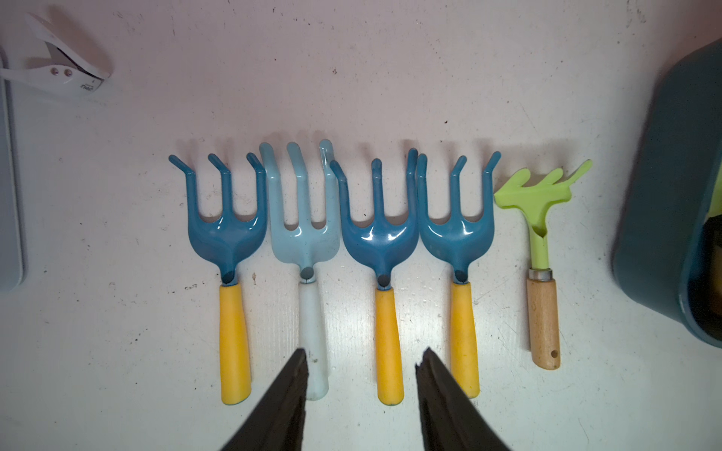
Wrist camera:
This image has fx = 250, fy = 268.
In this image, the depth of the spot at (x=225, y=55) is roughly 22.2cm.
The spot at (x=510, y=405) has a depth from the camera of 26.1cm.
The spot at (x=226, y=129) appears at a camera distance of 22.7cm.
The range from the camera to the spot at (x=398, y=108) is 23.1cm.
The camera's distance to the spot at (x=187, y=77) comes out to 22.2cm.
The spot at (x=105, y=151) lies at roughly 22.5cm from the camera.
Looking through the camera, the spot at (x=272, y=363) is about 24.7cm away.
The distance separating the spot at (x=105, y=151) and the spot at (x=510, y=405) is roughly 45.1cm.
